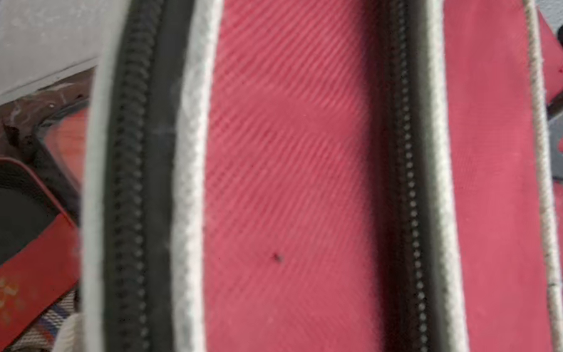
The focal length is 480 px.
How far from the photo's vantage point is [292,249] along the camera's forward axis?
7.4 centimetres

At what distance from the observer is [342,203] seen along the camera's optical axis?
8.3 centimetres

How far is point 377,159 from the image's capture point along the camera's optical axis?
0.091 metres

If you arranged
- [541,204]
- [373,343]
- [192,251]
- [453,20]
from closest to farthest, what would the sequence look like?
[192,251], [373,343], [453,20], [541,204]

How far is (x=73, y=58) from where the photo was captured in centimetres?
64.6

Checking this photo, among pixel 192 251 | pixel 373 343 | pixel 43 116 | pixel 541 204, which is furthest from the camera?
pixel 43 116

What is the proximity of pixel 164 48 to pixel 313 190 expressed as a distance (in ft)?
0.103

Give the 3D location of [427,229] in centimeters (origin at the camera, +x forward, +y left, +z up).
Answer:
(8.8, -2.5, -0.9)

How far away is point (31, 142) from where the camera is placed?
1.683 feet

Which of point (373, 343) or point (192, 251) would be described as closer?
point (192, 251)

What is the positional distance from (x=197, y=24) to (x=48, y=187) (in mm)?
481

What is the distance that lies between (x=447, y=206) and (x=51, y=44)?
0.636 m

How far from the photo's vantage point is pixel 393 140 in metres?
0.092

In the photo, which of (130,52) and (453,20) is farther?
(453,20)

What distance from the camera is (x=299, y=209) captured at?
2.97 inches

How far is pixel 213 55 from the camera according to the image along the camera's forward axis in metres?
0.066

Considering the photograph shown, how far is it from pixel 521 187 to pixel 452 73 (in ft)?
0.138

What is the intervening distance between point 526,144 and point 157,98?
0.114m

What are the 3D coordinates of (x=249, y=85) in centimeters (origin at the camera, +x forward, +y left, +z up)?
(7.1, 0.5, 1.3)

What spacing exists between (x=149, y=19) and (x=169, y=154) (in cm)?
1.9

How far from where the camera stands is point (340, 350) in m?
0.079

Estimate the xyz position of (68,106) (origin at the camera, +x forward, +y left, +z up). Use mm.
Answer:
(559, 259, 79)

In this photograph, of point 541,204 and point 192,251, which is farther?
point 541,204
